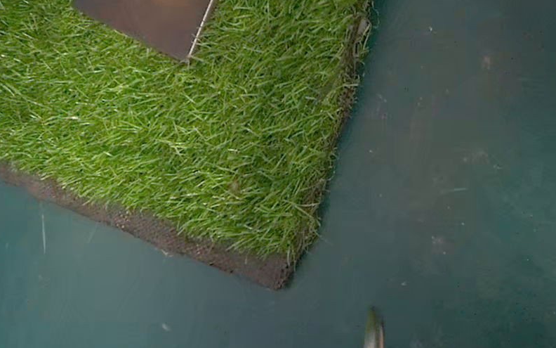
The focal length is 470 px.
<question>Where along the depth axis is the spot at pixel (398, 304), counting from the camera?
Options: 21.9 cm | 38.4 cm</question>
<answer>21.9 cm</answer>
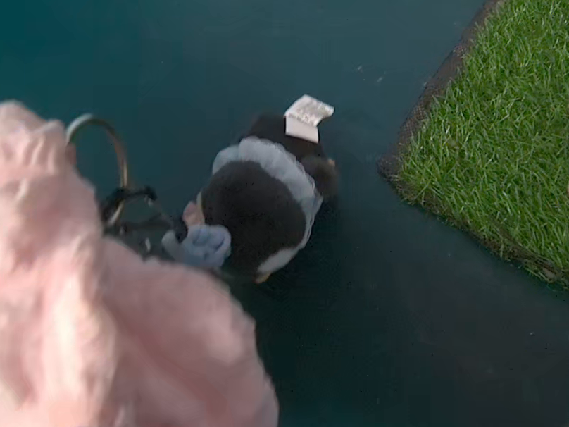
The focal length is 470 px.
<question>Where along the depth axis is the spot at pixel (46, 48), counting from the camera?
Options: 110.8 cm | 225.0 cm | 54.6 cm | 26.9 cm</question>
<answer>54.6 cm</answer>
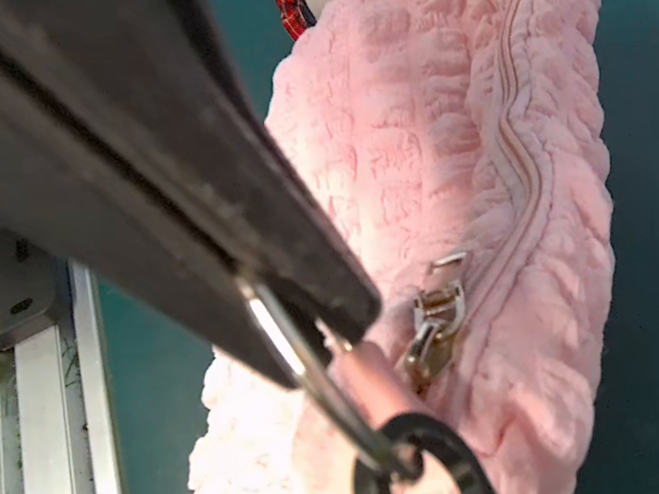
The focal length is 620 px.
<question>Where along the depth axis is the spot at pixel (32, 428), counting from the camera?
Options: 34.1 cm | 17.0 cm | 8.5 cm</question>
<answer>34.1 cm</answer>
